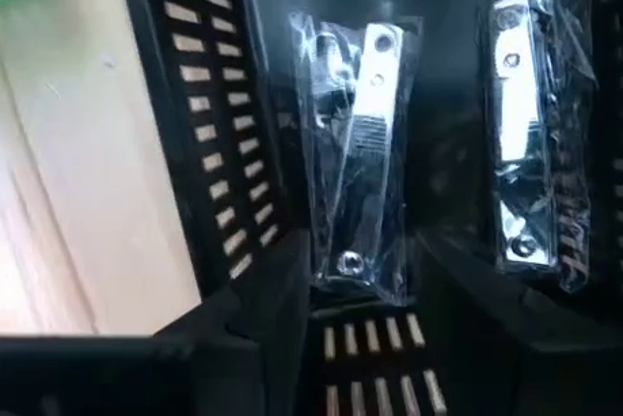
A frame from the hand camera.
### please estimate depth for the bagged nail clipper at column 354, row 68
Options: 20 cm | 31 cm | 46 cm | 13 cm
13 cm

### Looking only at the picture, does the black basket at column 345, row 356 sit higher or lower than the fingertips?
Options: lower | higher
lower

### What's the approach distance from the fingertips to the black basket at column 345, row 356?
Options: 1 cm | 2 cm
1 cm

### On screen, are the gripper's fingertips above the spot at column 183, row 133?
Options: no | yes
no

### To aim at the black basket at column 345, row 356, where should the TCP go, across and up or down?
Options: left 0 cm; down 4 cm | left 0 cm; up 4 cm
left 0 cm; down 4 cm

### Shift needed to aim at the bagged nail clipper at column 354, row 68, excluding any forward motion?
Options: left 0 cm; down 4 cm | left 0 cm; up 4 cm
left 0 cm; up 4 cm

